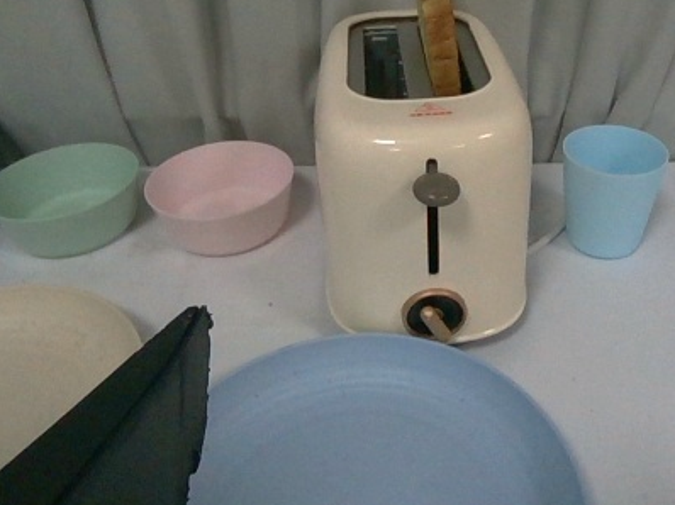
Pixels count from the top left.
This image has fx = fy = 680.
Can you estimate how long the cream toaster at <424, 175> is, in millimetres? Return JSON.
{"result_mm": 176}
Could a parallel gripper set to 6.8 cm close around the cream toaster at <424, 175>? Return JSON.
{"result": false}
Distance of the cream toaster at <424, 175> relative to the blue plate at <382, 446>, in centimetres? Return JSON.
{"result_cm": 15.2}
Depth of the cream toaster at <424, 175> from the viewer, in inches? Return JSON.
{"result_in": 13.9}
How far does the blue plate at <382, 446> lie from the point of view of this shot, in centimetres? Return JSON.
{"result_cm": 37.0}
